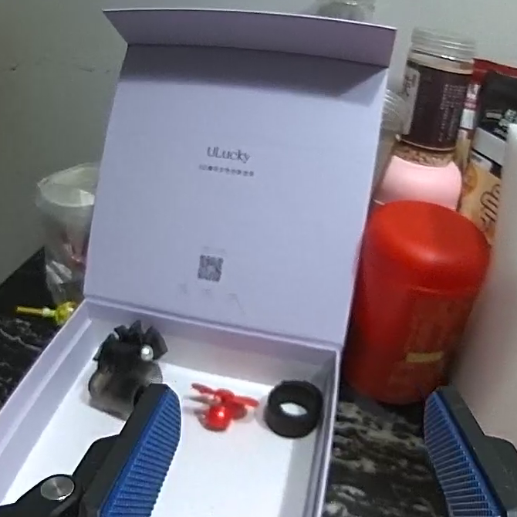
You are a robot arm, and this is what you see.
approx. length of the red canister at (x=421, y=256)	16.6 centimetres.
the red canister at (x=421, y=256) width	8.9 centimetres.
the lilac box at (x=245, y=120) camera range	35.6 centimetres.
